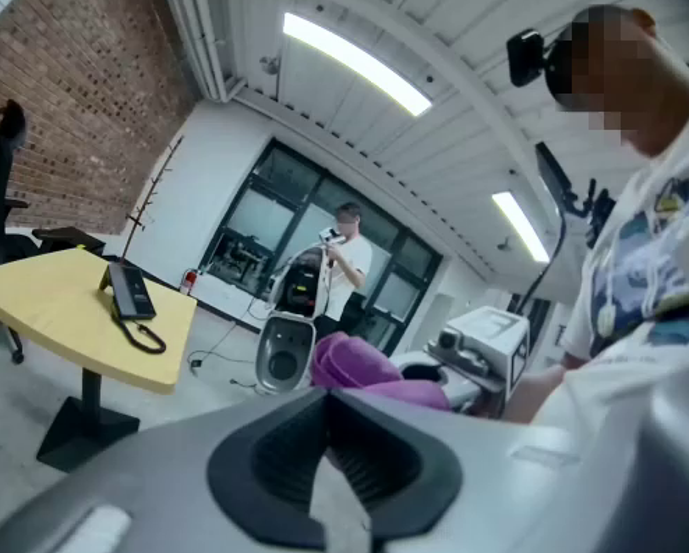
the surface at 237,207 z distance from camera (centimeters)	260
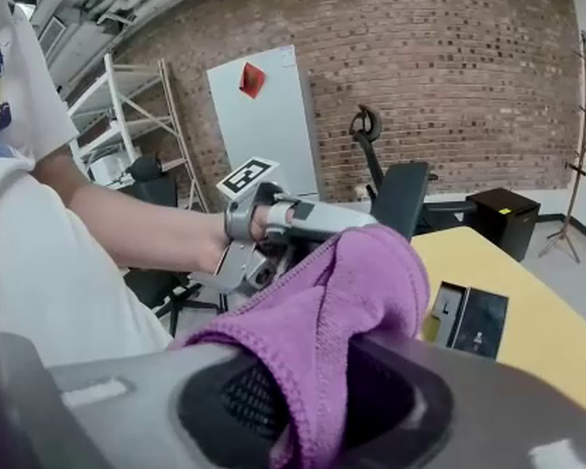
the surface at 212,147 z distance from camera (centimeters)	183
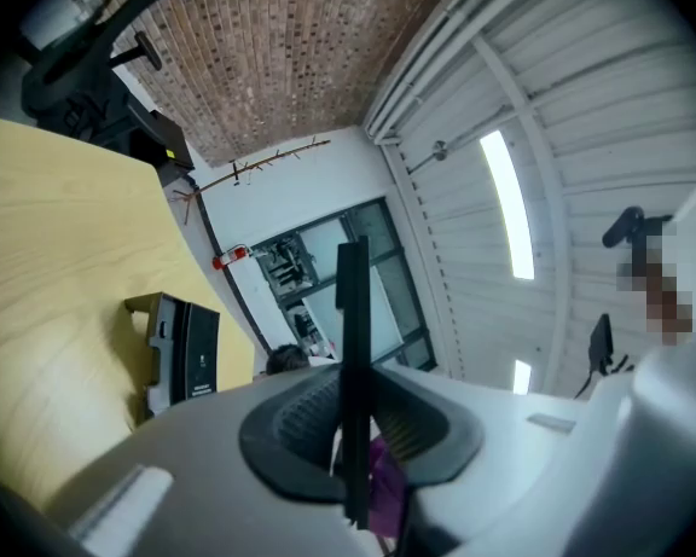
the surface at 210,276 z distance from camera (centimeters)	177
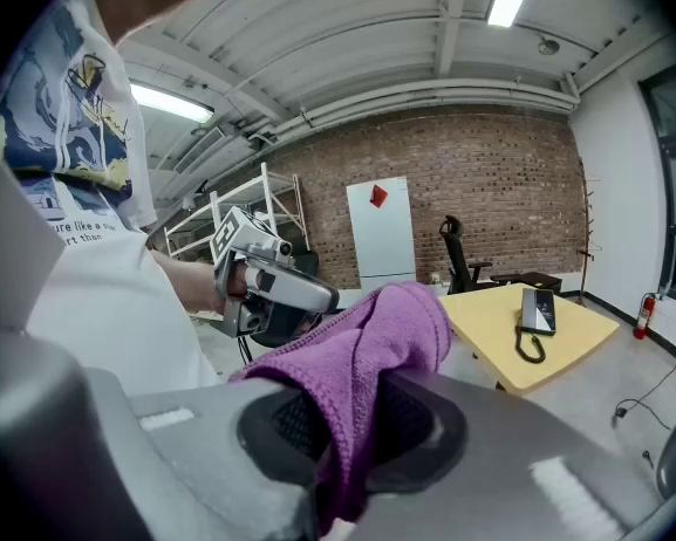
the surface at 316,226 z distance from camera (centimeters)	224
